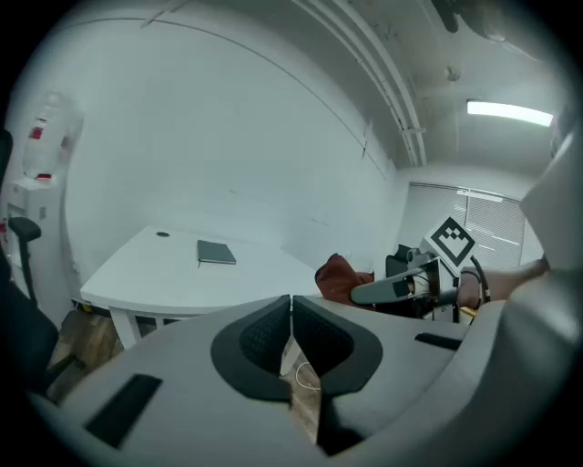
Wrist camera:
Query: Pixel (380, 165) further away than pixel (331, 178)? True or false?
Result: True.
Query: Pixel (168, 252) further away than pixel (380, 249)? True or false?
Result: False.
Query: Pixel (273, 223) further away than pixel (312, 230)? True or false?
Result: False.
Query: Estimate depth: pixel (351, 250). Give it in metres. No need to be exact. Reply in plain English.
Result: It's about 1.8m away.
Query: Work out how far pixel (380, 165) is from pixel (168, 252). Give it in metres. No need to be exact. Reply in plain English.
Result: Just about 2.7m.
